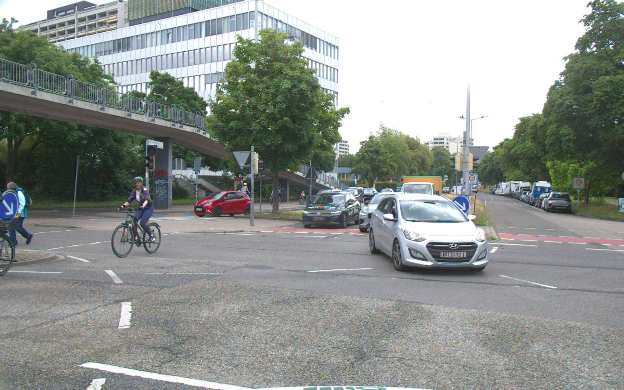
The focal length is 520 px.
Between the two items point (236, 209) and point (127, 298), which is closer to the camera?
point (127, 298)

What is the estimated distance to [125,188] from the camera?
43.9 metres

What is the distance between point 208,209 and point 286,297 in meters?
22.4

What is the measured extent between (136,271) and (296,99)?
15.8m

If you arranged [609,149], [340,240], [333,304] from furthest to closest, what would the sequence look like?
[609,149] → [340,240] → [333,304]

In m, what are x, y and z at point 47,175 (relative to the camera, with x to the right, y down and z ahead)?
(-22.23, -1.31, 43.28)

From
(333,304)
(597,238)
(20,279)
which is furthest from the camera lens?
(597,238)

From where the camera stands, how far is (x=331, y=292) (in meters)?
8.00

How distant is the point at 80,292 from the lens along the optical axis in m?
7.74

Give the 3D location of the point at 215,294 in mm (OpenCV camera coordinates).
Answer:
(-1489, 1432, 7681)

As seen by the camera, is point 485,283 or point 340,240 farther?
point 340,240

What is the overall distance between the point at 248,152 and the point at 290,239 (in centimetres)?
1043

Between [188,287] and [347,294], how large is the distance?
2.49m

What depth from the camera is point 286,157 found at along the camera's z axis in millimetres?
26524

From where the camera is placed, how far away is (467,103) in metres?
24.4

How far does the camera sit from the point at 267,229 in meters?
20.9

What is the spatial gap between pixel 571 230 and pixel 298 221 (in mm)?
12407

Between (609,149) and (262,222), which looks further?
(609,149)

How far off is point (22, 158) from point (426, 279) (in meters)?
43.7

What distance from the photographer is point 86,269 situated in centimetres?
994

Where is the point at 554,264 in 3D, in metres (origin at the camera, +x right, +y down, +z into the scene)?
(5.20, 1.52, 11.48)

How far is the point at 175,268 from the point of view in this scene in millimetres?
10152

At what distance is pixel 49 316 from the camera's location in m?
6.29
